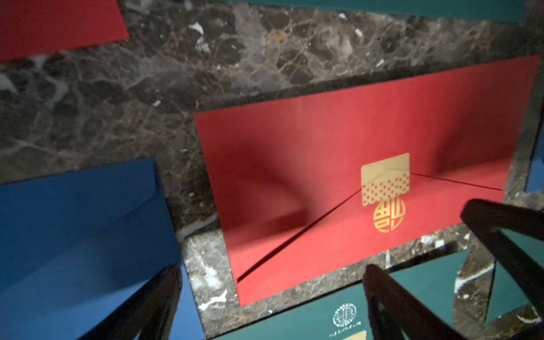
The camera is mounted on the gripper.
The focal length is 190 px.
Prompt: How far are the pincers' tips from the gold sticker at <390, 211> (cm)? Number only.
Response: 9.5

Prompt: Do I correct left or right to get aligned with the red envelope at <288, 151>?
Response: right

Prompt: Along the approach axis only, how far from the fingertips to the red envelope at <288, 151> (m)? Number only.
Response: 0.033

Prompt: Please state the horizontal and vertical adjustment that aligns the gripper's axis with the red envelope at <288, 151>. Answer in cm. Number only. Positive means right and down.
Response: (1.1, -4.7)

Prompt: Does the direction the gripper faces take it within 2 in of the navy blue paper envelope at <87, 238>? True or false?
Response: False

